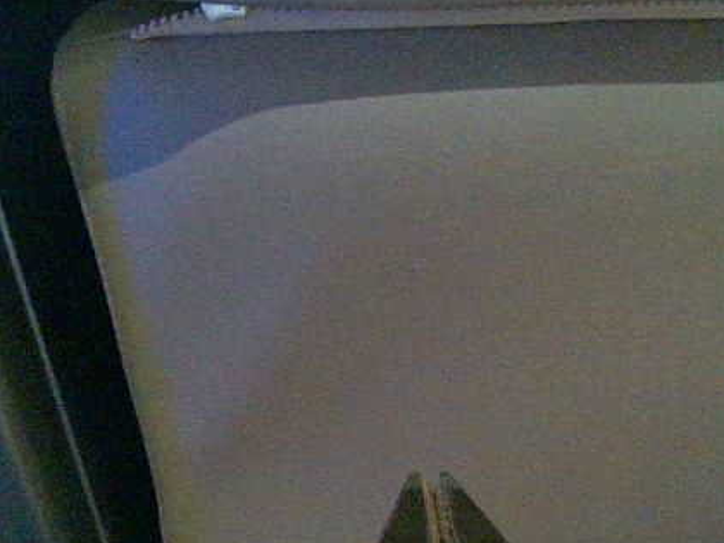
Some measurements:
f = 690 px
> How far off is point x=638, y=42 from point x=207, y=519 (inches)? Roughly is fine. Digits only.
9
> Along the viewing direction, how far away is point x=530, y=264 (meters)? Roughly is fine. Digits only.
0.22
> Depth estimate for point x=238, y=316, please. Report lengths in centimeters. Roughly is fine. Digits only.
23
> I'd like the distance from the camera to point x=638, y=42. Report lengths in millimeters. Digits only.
198
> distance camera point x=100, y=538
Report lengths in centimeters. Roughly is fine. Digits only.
28
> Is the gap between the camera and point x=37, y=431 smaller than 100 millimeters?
no
